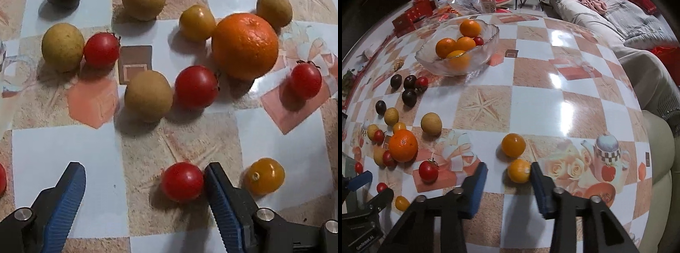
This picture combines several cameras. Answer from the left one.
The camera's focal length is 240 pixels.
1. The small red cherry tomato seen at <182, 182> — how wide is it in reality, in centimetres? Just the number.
2.1
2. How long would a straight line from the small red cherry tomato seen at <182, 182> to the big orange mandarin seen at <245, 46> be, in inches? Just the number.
2.9
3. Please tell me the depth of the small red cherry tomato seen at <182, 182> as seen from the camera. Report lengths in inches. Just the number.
4.2
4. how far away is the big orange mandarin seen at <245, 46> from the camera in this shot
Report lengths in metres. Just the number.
0.111
